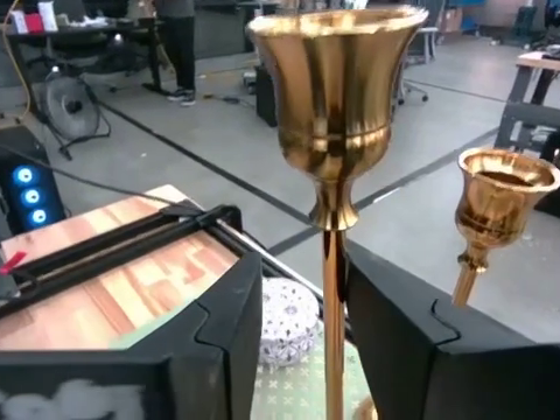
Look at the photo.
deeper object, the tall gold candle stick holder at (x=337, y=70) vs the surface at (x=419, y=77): The surface at (x=419, y=77)
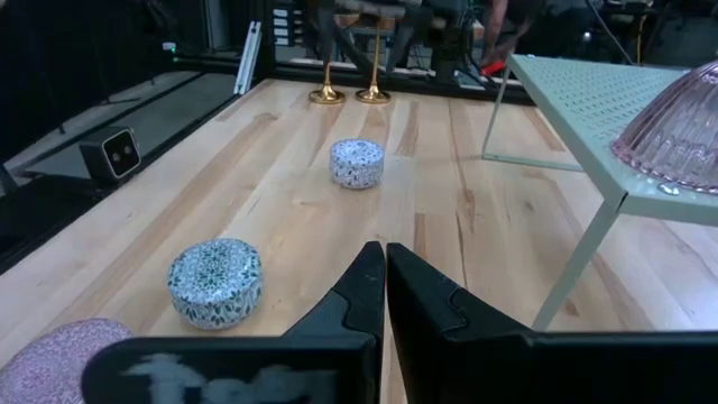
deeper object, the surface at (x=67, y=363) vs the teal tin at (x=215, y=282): The teal tin at (x=215, y=282)
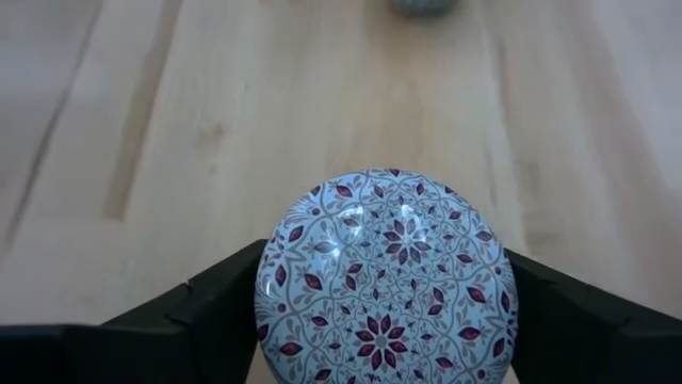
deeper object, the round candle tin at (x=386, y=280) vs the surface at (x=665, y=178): The surface at (x=665, y=178)
